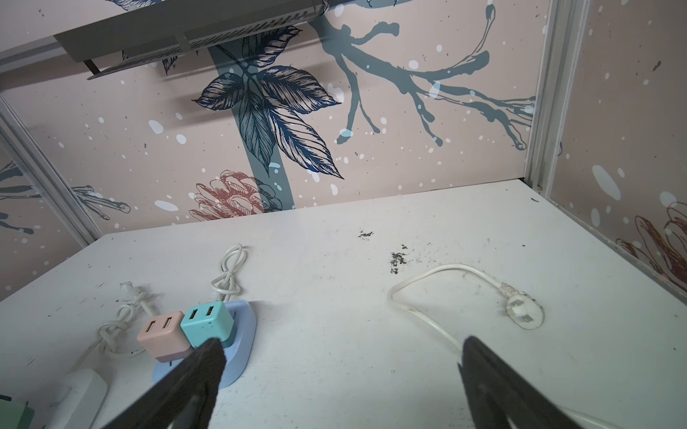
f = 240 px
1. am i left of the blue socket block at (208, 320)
no
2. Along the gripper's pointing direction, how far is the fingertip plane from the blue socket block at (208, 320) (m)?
0.116 m in the pointing direction.
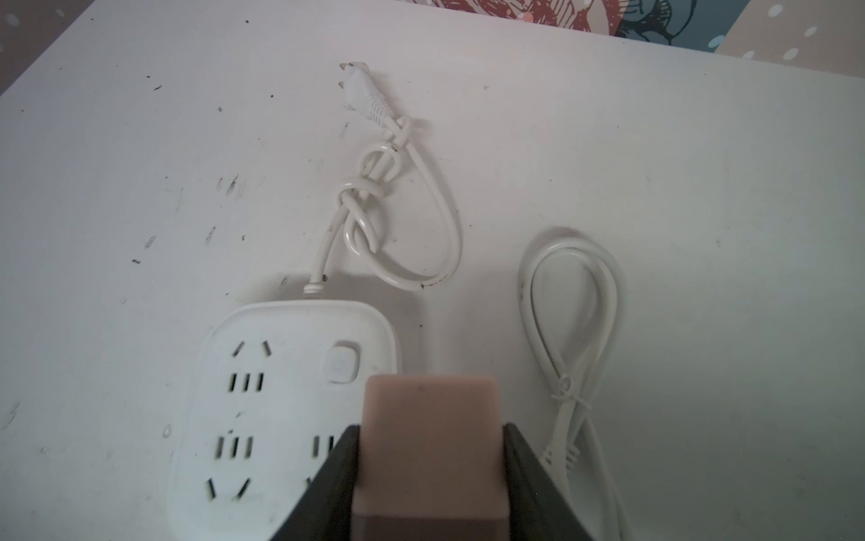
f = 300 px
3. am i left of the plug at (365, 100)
no
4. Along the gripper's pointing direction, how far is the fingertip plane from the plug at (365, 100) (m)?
0.179 m in the pointing direction.
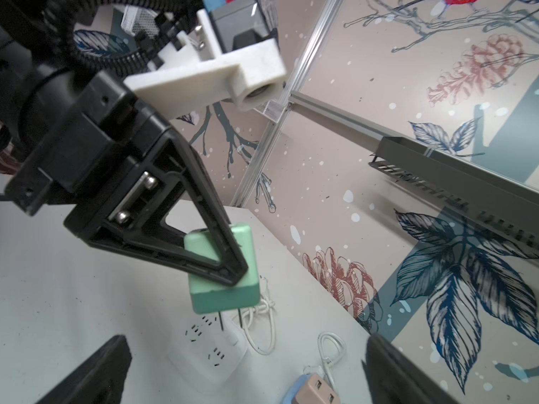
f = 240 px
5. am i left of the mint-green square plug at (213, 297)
no
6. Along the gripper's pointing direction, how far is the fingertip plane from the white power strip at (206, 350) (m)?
0.143 m in the pointing direction.
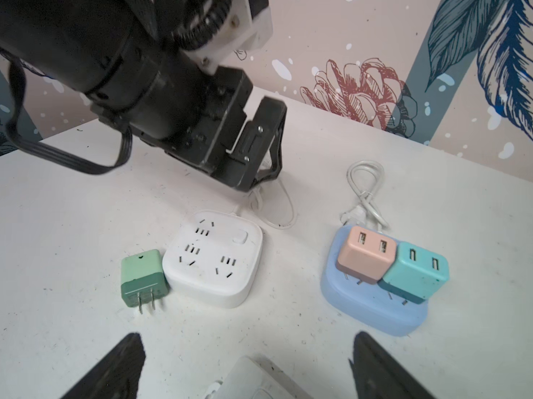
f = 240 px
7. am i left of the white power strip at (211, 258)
no
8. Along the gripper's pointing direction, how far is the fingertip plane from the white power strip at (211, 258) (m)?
0.146 m in the pointing direction.
